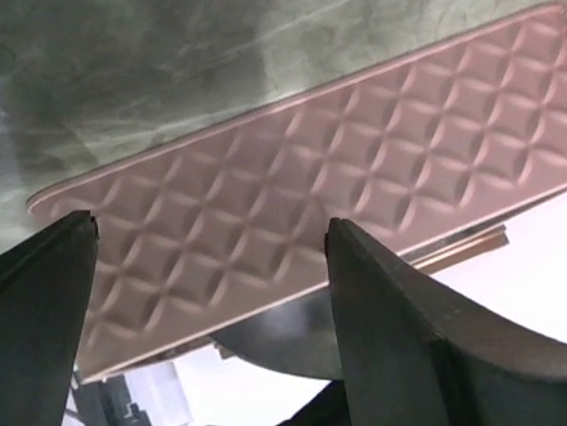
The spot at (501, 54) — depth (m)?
I'd say 0.173 m.

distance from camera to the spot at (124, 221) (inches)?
Approximately 6.2 in.

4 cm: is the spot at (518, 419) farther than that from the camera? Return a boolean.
true

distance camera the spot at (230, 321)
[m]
The camera is 0.156 m from the spot at (230, 321).

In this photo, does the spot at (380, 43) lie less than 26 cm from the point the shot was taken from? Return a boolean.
true

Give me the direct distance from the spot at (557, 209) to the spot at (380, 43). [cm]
They're about 92.7 cm apart.

